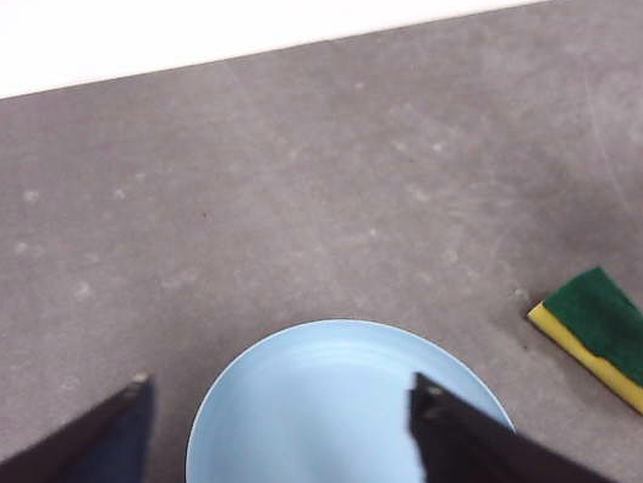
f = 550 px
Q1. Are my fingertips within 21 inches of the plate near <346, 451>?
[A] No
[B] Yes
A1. [B] Yes

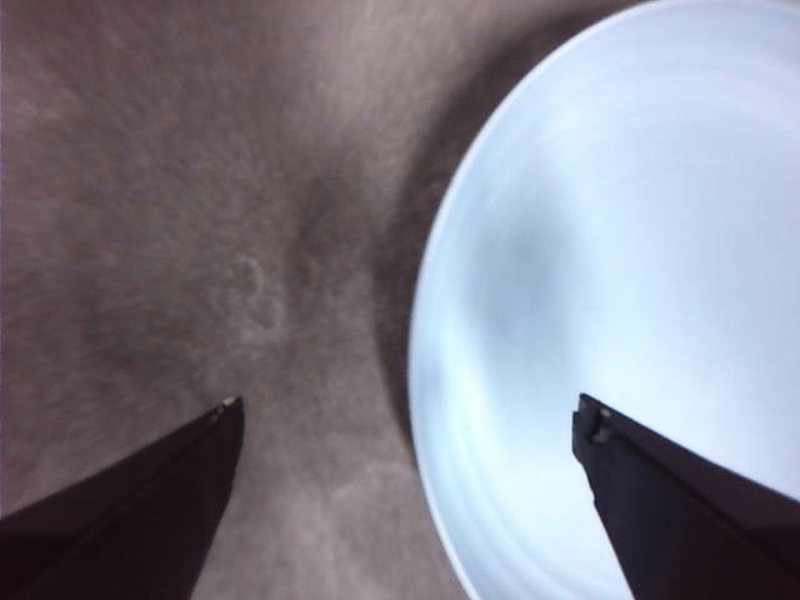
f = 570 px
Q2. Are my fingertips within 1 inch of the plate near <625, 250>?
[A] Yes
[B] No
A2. [B] No

